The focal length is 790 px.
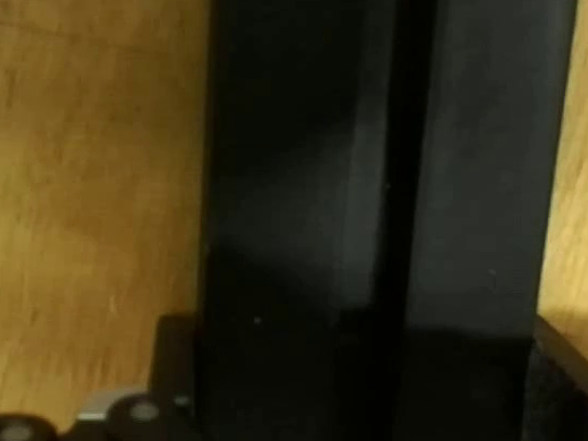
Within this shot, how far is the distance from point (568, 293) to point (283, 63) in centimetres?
8.3

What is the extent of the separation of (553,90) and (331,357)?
0.061m

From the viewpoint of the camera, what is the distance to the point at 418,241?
146mm

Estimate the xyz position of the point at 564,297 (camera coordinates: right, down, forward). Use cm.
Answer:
(5.7, 1.7, 17.5)

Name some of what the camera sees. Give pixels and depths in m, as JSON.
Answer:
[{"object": "pegged bar", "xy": [294, 125], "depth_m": 0.138}]

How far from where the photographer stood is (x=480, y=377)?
0.153 metres

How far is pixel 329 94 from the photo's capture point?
138 millimetres

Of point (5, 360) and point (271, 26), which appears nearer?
point (271, 26)

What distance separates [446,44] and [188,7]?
5.0cm

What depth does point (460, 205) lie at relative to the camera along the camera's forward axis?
5.73 inches

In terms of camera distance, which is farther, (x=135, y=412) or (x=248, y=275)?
(x=248, y=275)

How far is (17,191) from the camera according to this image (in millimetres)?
155

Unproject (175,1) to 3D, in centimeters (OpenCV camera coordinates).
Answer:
(-2.3, -4.3, 15.4)

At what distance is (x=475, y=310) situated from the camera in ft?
0.492

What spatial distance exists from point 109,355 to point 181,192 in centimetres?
3.8

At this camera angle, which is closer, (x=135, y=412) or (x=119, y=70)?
(x=135, y=412)

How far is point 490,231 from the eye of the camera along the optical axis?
0.148m

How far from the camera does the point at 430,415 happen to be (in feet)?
0.501
